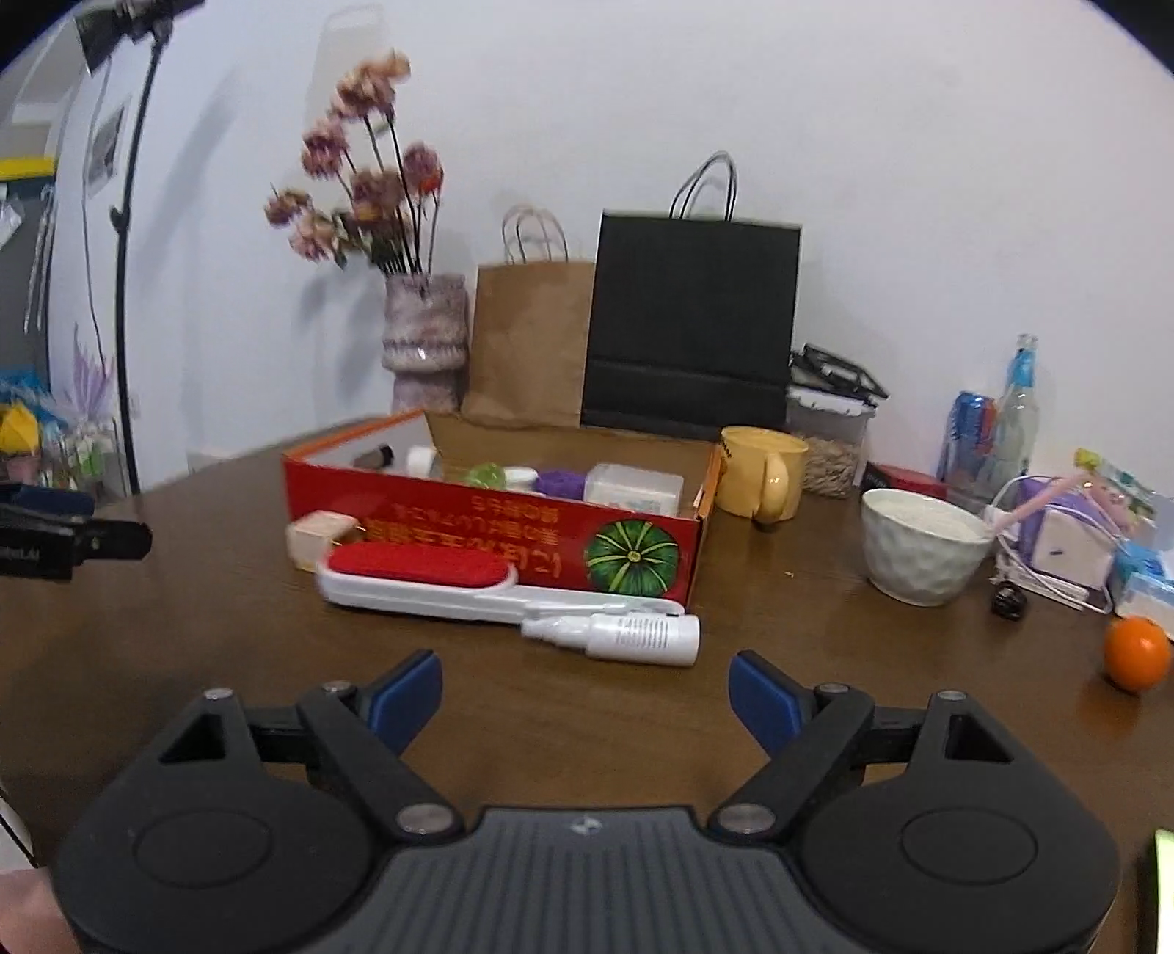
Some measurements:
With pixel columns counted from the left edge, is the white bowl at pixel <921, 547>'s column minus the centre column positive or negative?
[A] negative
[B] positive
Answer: [B]
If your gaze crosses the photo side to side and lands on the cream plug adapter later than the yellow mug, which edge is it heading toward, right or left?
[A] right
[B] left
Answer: [B]
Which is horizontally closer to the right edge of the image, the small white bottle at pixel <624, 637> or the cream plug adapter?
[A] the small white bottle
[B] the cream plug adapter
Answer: [A]
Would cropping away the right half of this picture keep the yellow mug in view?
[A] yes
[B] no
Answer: [B]
